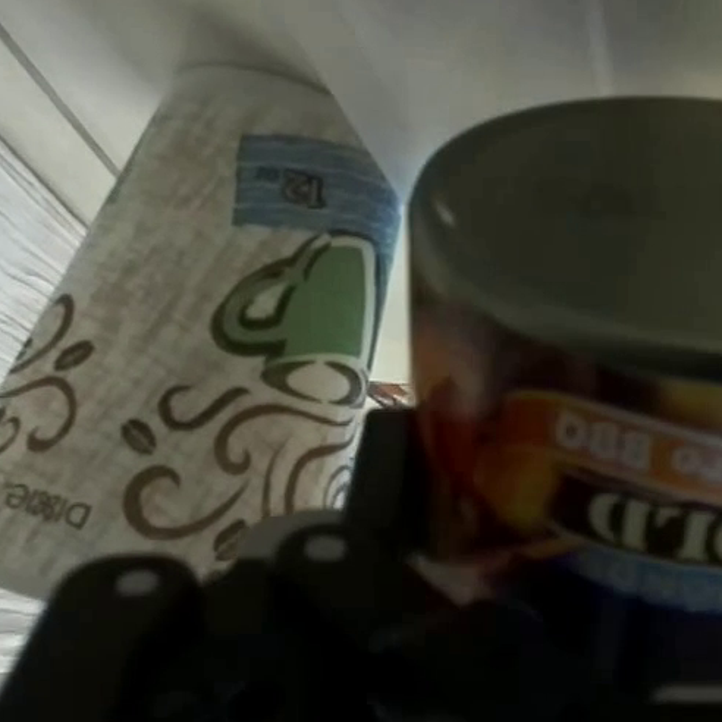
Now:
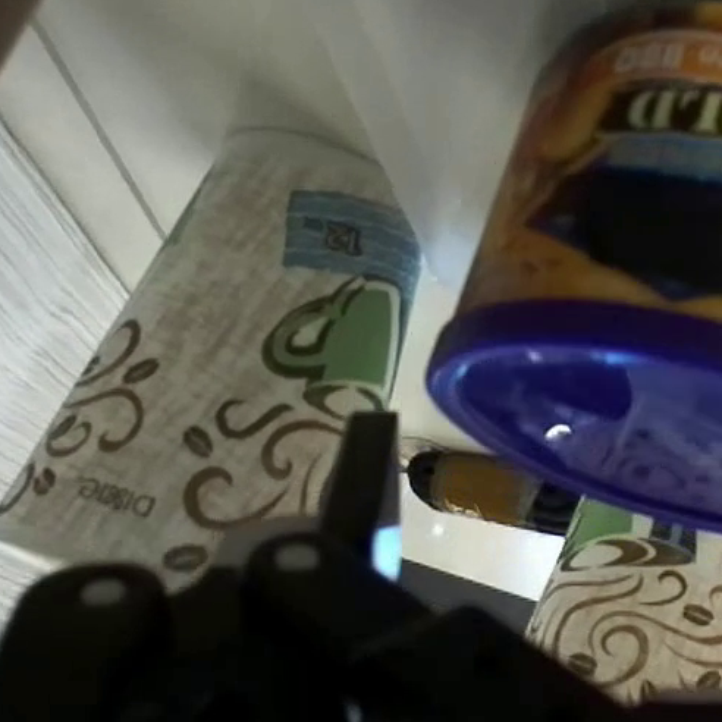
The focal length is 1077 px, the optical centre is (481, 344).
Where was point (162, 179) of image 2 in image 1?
[114, 125]
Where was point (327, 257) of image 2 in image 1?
[285, 212]
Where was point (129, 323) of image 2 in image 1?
[63, 299]
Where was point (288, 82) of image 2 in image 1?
[226, 9]
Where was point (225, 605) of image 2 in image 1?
on the gripper
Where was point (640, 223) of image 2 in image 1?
moved
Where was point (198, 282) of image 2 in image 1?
[137, 248]
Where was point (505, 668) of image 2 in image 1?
on the gripper
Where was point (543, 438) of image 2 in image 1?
moved
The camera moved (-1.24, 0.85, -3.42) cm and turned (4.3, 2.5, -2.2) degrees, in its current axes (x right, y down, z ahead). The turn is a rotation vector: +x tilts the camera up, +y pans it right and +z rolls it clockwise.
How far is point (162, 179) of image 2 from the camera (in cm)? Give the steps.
Match in image 1: (114, 125)
Lens distortion: small
Without the rotation = (114, 125) rotated by (-4.3, -2.5, 2.2) degrees = (73, 190)
Shift in x = 73 - 162 = -89 px
Pixels from centre = 73 - 481 = -408 px
Depth = (focal length * move right - pixels from centre * move ahead) / shift = (1077 * (-1.24) - (-408) * (-3.42)) / (-89) = (-1335.48 - 1395.36) / (-89) = -2730.84 / (-89) = 30.7 cm
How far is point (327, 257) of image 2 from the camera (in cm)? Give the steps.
Match in image 1: (285, 212)
Lens distortion: small
Without the rotation = (285, 212) rotated by (-4.3, -2.5, 2.2) degrees = (241, 284)
Shift in x = 241 - 327 = -86 px
Pixels from centre = 241 - 481 = -240 px
Depth = (focal length * move right - pixels from centre * move ahead) / shift = (1077 * (-1.24) - (-240) * (-3.42)) / (-86) = (-1335.48 - 820.8) / (-86) = -2156.28 / (-86) = 25.1 cm
